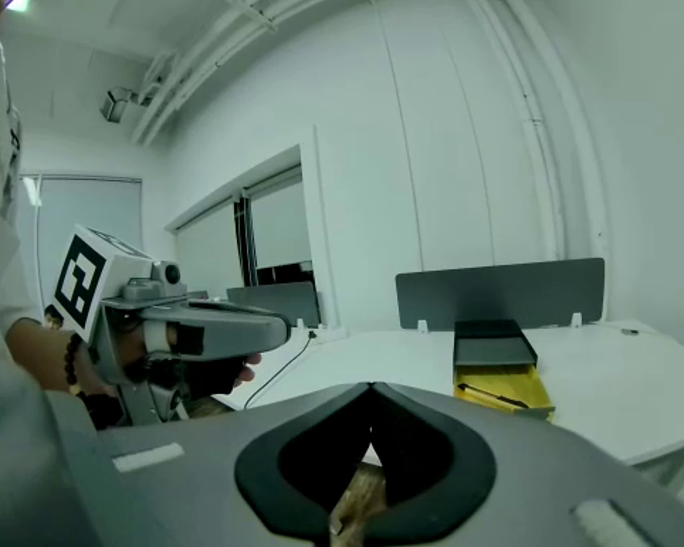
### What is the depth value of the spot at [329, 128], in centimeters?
about 104.8 centimeters

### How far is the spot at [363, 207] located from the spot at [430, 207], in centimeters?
about 31.4 centimeters

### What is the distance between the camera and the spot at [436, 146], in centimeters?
about 80.2 centimeters

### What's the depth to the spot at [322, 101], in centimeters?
about 105.2 centimeters

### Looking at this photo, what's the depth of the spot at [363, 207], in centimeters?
about 100.1 centimeters

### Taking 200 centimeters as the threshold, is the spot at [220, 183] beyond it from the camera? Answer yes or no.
no

